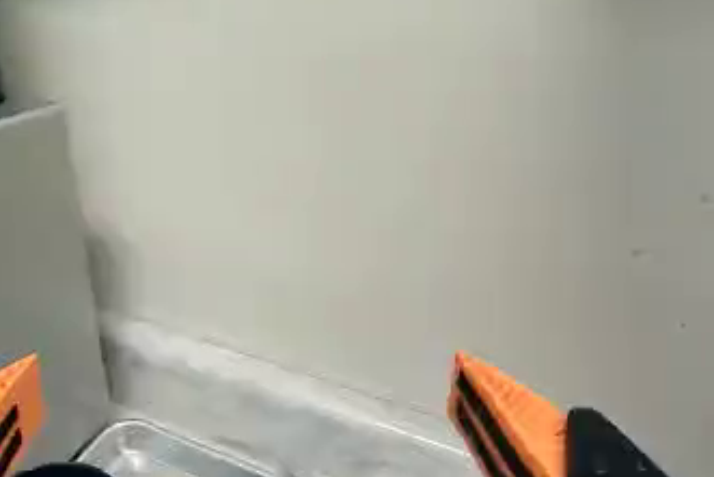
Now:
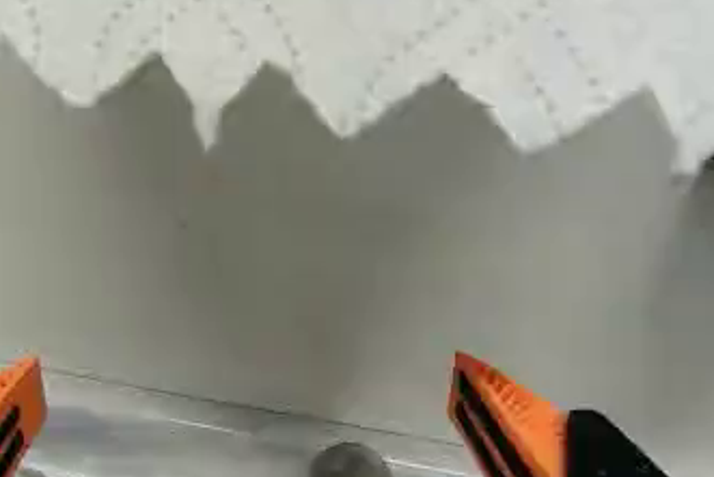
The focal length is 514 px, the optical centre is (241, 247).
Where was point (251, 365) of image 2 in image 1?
[650, 427]
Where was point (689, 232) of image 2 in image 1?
out of view
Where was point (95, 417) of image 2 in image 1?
[431, 456]
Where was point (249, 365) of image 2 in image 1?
[647, 427]
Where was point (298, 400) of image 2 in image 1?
out of view
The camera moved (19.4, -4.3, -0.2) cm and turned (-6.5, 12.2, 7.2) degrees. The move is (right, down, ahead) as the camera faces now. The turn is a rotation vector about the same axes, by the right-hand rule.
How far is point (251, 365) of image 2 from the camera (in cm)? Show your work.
Same point in image 1: (650, 427)
Lens distortion: too large to triangulate
Depth by eye ≈ 39.4 cm
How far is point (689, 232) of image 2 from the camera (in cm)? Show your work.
Same point in image 1: out of view, so can't triangulate
Depth by eye ≈ 26.7 cm
